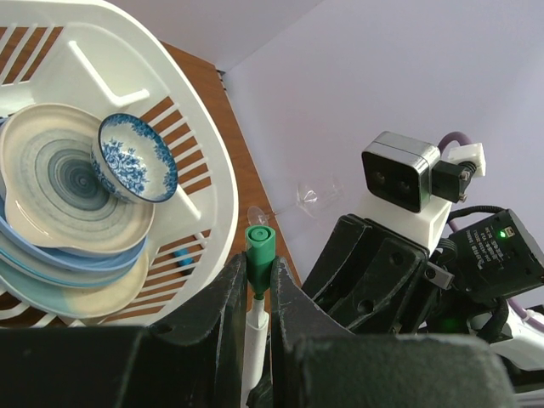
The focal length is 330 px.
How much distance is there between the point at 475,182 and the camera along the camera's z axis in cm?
71.9

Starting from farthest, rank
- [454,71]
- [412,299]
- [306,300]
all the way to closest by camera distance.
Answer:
[454,71]
[412,299]
[306,300]

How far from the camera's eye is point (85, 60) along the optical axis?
15.82 inches

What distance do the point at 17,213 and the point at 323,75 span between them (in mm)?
751

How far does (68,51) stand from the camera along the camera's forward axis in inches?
15.48

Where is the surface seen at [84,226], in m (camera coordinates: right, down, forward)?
(-0.213, 0.022, 0.363)

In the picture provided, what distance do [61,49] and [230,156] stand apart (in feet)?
1.47

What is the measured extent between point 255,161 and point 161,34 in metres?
0.40

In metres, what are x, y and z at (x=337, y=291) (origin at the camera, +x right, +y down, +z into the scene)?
(0.038, 0.054, 0.210)

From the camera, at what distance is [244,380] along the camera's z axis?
0.559 ft

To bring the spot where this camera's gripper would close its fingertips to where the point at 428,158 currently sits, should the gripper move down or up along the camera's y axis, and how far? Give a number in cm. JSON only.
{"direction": "up", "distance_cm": 5.2}

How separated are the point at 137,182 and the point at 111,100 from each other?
0.11 meters

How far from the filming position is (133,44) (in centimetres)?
43.7

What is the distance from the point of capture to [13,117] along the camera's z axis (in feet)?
1.05

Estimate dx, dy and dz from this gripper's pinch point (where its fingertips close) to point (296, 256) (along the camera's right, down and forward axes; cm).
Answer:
(6.1, 11.4, 78.1)

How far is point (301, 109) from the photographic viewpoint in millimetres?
893

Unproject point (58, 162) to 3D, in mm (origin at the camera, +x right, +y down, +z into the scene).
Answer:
(-243, -49, 363)

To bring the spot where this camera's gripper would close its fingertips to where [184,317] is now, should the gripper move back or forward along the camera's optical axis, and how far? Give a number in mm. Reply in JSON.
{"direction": "back", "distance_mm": 69}

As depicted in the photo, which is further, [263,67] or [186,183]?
[263,67]

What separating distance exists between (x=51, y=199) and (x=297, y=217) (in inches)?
25.62

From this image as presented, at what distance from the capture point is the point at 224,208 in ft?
1.50

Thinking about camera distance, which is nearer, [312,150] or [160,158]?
[160,158]

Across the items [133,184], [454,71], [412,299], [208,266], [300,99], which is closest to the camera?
[412,299]

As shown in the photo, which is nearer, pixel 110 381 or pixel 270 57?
pixel 110 381

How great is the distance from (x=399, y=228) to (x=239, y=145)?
2.297 feet

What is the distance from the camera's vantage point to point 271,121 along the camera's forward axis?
93.6 centimetres

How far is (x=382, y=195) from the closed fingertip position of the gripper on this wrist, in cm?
11.0
